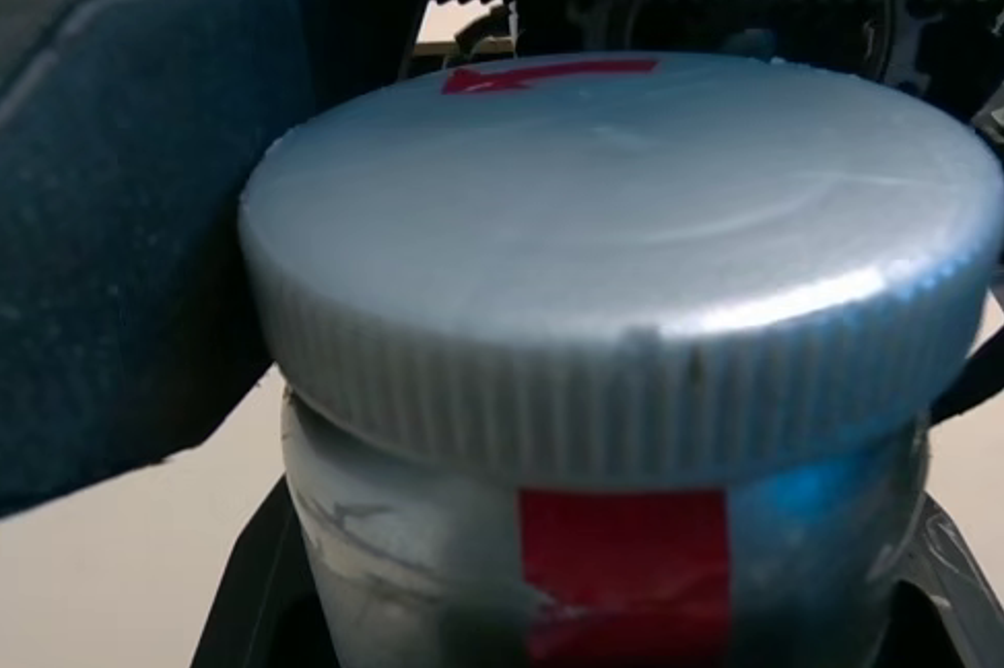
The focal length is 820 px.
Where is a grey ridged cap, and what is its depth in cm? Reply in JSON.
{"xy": [621, 271], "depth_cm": 5.6}
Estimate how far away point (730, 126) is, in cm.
7.4
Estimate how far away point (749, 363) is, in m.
0.051
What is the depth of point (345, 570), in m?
0.071
